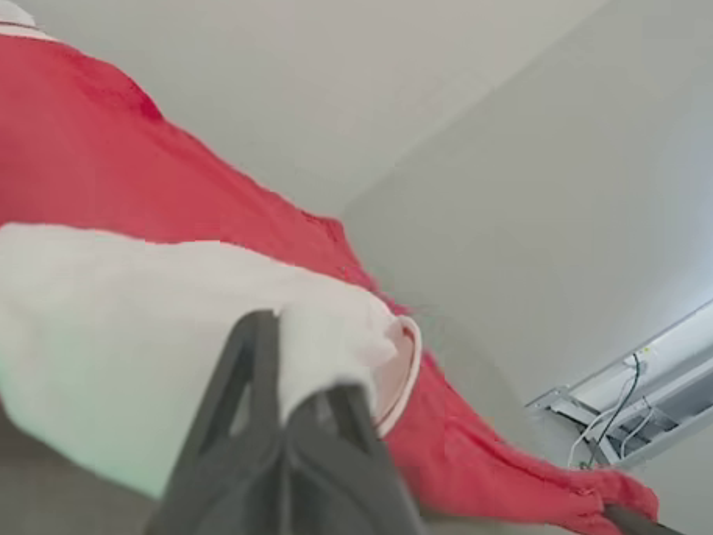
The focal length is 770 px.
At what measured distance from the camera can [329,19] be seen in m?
0.659

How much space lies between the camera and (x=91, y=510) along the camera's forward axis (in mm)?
214

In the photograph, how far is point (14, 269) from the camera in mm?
130

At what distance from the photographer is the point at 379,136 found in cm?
80.3

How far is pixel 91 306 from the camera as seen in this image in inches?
4.98

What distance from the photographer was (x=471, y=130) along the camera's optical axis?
0.849m

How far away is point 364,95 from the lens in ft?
2.463

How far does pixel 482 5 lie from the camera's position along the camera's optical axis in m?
0.713

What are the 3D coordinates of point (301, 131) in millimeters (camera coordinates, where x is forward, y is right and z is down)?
(755, -51, -137)

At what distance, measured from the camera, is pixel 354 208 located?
34.76 inches
